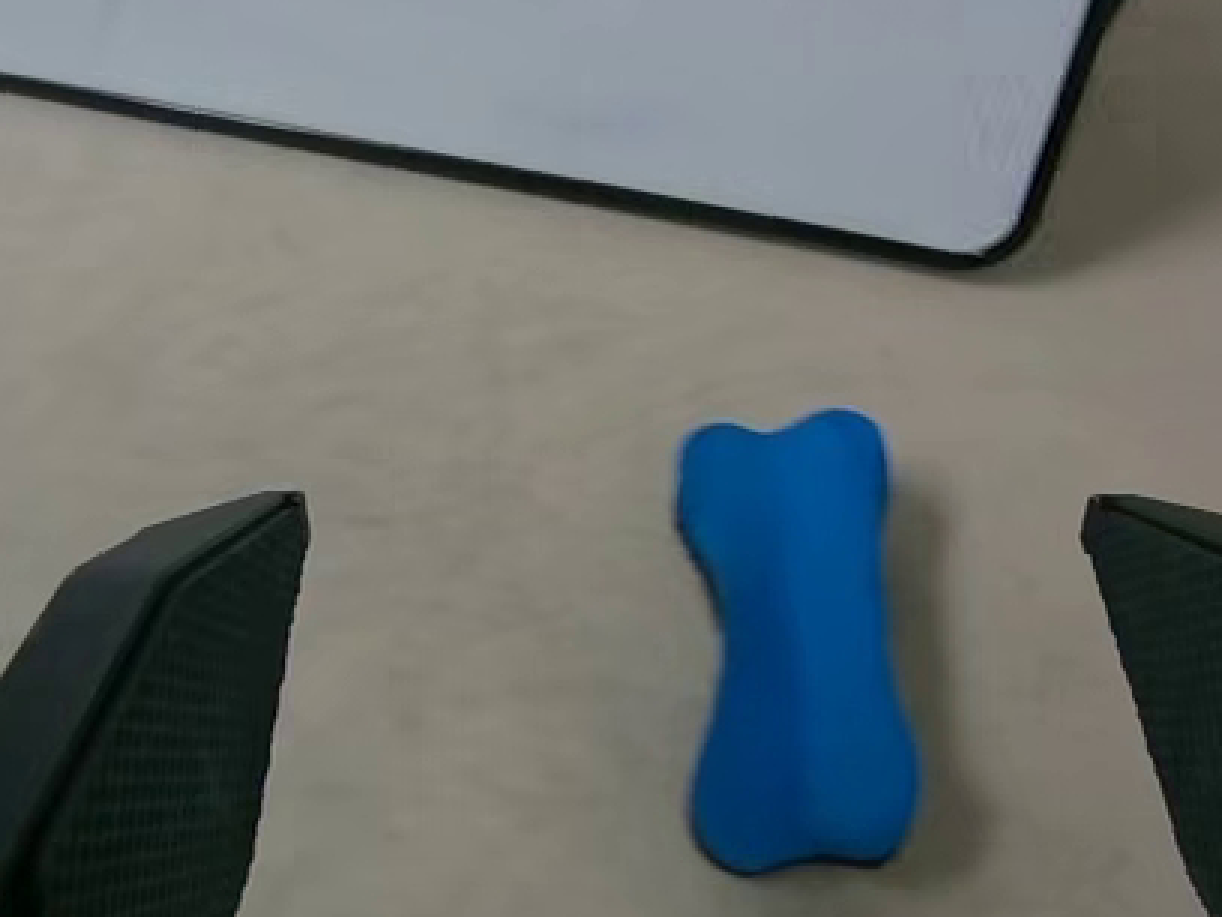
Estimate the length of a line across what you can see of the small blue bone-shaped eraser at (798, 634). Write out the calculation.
Actual size ≈ 6.8 cm
Edges: (790, 425), (808, 865)
Apparent size = √((808 - 790)² + (865 - 425)²) = 440 px
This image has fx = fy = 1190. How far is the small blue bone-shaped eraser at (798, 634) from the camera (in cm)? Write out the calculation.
Depth = focal length · actual size / apparent size = 1190 · 6.8 / 440 = 18.4 cm
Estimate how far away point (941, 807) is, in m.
0.17
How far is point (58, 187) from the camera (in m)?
0.25
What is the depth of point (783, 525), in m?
0.18
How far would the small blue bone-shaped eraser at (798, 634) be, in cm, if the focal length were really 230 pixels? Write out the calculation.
Depth = focal length · actual size / apparent size = 230 · 6.8 / 440 = 3.6 cm
